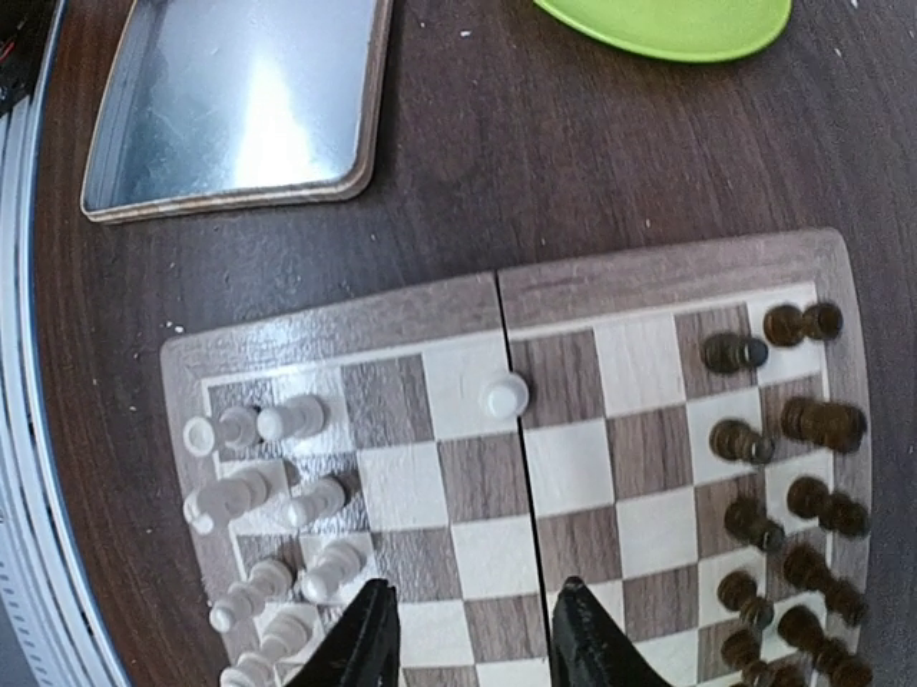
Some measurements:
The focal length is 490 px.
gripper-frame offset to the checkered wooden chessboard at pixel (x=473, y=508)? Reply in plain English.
In the end effector's own frame, reaching the checkered wooden chessboard at pixel (x=473, y=508) takes a move of 0.1 cm right, 3.1 cm down and 6.2 cm forward.
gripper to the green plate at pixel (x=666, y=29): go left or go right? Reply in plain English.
Aligning the TCP with the green plate requires a shift to the right.
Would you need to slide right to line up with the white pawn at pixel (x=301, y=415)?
No
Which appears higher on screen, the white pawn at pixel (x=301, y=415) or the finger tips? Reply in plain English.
The white pawn at pixel (x=301, y=415) is higher in the frame.
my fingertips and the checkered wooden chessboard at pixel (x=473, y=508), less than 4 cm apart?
No
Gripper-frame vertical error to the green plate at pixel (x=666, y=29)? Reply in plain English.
The gripper's vertical error to the green plate at pixel (x=666, y=29), expressed in its own frame, is 14.5 cm up.
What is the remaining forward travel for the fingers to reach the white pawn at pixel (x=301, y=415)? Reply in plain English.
The forward offset of the white pawn at pixel (x=301, y=415) from the gripper's fingertips along the approach axis is 7.2 cm.
